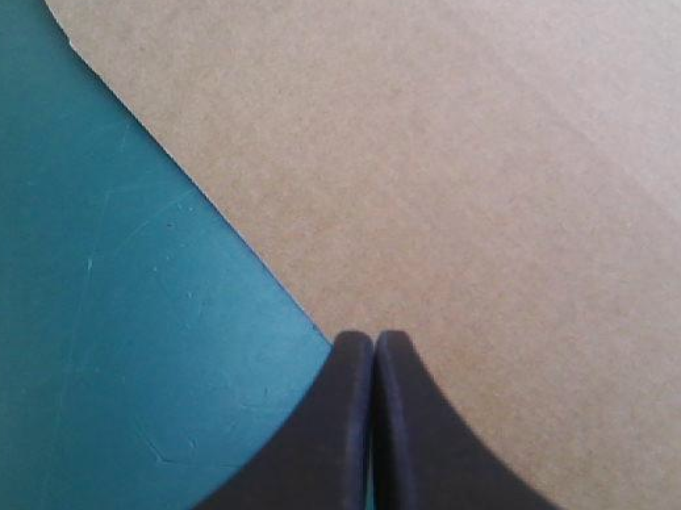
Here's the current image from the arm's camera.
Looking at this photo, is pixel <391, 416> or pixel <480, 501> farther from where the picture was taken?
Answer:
Pixel <391, 416>.
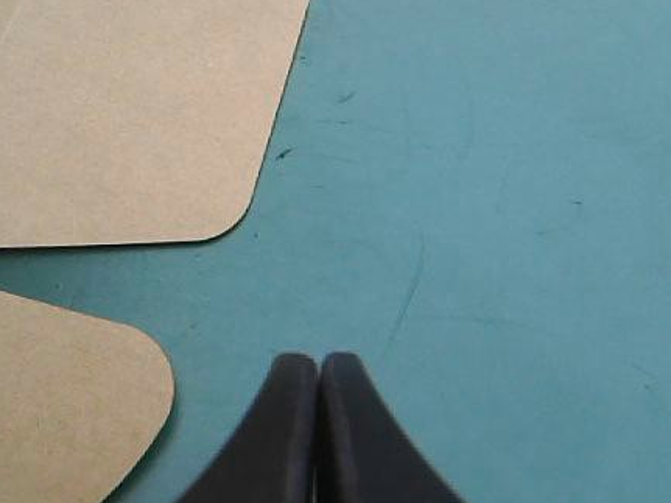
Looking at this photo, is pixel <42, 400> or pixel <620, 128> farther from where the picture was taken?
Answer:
Pixel <620, 128>.
